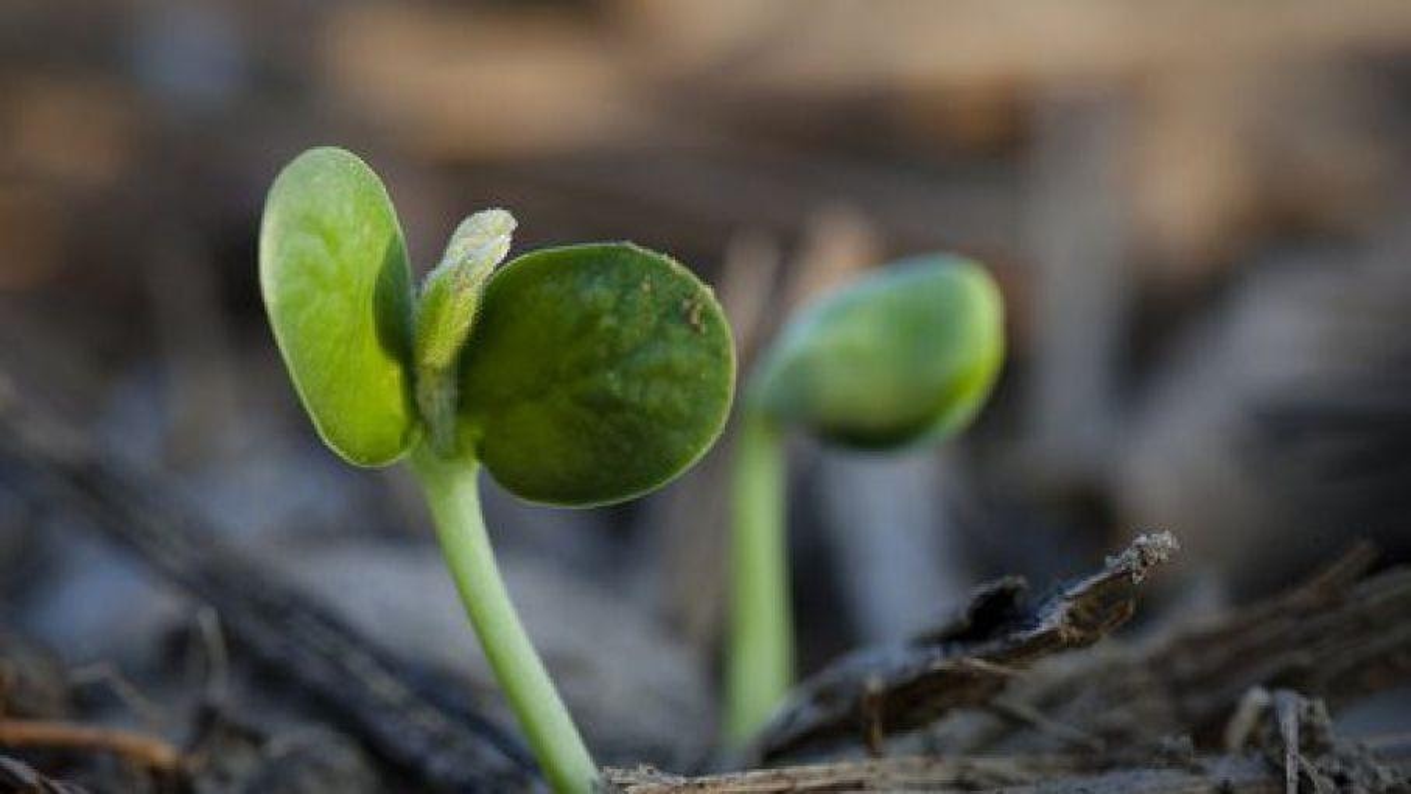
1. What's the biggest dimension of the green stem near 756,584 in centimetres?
2.3 cm
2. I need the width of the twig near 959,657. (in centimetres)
0.5 cm
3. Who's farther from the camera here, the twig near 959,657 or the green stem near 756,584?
the green stem
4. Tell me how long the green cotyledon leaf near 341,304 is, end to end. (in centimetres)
1.7 cm
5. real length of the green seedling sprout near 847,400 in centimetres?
3.7 cm
